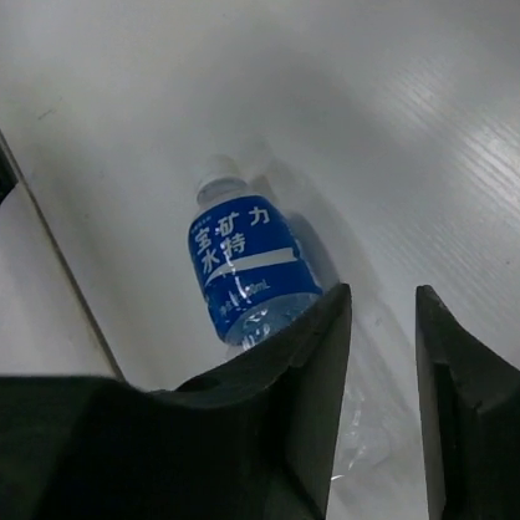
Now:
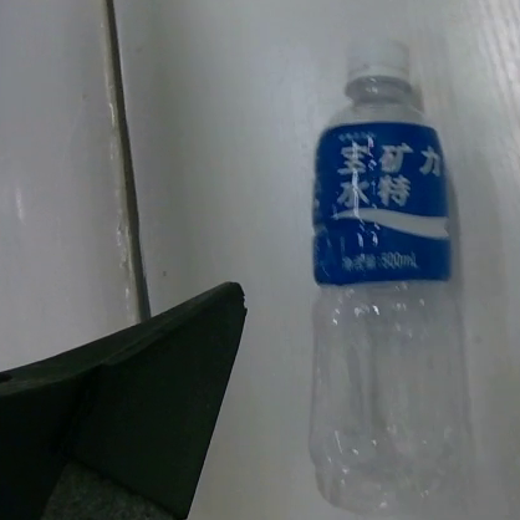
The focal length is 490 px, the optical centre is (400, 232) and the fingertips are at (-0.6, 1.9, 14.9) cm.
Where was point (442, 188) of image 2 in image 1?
[281, 228]
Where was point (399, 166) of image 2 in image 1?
[232, 228]
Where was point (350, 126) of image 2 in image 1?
[196, 220]
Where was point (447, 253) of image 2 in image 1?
[302, 269]
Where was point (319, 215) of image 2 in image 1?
[202, 291]
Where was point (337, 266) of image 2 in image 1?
[220, 317]
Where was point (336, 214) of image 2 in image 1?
[207, 282]
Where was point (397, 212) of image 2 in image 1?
[241, 257]
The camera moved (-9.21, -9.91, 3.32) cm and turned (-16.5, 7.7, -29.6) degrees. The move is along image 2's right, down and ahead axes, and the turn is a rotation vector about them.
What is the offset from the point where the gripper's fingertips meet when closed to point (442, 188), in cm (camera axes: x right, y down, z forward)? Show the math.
Match in image 1: (281, 228)
Lens distortion: small
With the camera's turn undone = (281, 228) rotated by (16.5, -7.7, 29.6) degrees = (259, 1)
Disparity in y = 1 - 188 = -187 px
Pixels from centre = 1 - 232 = -231 px
Depth = (focal length × move down - pixels from centre × move ahead) / disparity = (490 × (-9.91) - (-231) × 3.32) / (-187) = (-4855.9 - (-766.92)) / (-187) = -4088.98 / (-187) = 21.9 cm
Right of the camera = (x - centre x) × depth / focal length = (442 - 400) × 21.9 / 490 = 1.9 cm
Down from the camera = (y - centre y) × depth / focal length = (188 - 232) × 21.9 / 490 = -2.0 cm
From the fingertips = (right, down, depth) - fingertips = (1.9, -2.0, 21.9) - (-0.6, 1.9, 14.9) = (2.5, -3.9, 7.0) cm
Between the fingers? no
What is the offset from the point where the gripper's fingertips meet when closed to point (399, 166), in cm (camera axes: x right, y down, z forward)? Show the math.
Match in image 1: (232, 228)
Lens distortion: small
With the camera's turn undone = (232, 228) rotated by (16.5, -7.7, 29.6) degrees = (208, -30)
Disparity in y = -30 - 166 = -196 px
Pixels from centre = -30 - 232 = -262 px
Depth = (focal length × move down - pixels from centre × move ahead) / disparity = (490 × (-9.91) - (-262) × 3.32) / (-196) = (-4855.9 - (-869.84)) / (-196) = -3986.06 / (-196) = 20.3 cm
Right of the camera = (x - centre x) × depth / focal length = (399 - 400) × 20.3 / 490 = 0.0 cm
Down from the camera = (y - centre y) × depth / focal length = (166 - 232) × 20.3 / 490 = -2.7 cm
From the fingertips = (right, down, depth) - fingertips = (0.0, -2.7, 20.3) - (-0.6, 1.9, 14.9) = (0.6, -4.6, 5.4) cm
Between the fingers? no
